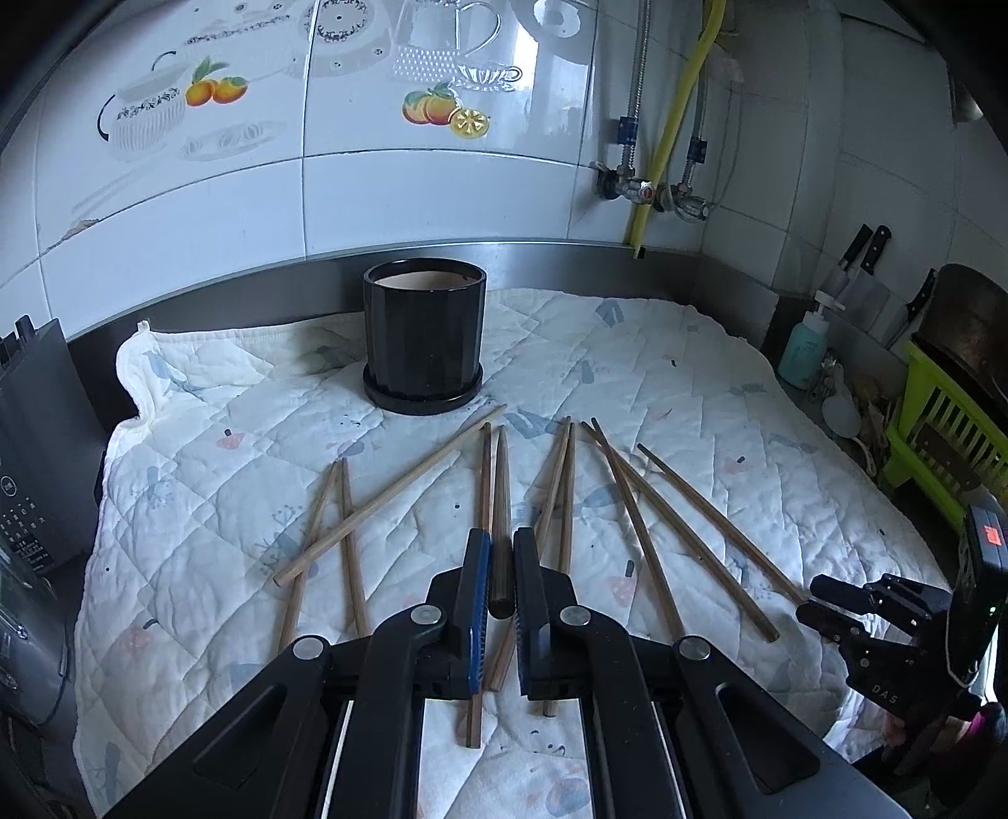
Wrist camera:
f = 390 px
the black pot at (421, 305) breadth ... 10 centimeters.
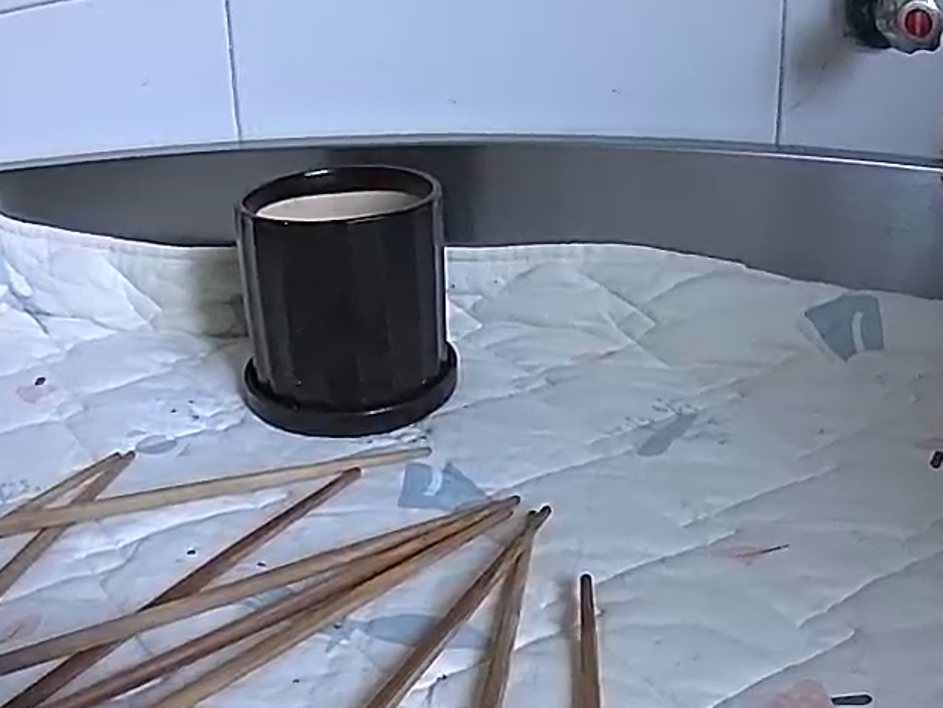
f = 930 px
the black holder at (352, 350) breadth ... 10 centimeters.
